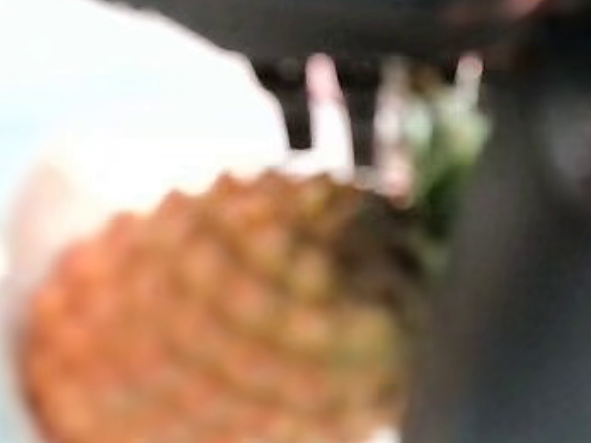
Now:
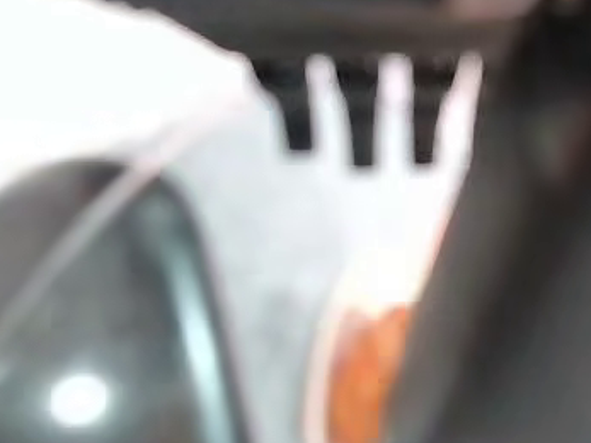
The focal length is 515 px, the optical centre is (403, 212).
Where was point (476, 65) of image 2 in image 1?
on the gripper
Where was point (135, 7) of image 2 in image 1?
on the gripper
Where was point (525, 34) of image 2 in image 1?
on the gripper
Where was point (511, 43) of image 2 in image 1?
on the gripper
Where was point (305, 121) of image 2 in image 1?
on the gripper
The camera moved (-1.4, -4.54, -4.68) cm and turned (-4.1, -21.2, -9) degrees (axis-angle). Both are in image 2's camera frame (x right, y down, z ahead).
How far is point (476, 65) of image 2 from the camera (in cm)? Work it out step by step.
In image 1: it moves with the camera, so can't triangulate
Estimated depth ≈ 7.2 cm
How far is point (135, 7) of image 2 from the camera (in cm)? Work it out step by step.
In image 1: it moves with the camera, so can't triangulate
Estimated depth ≈ 5.9 cm
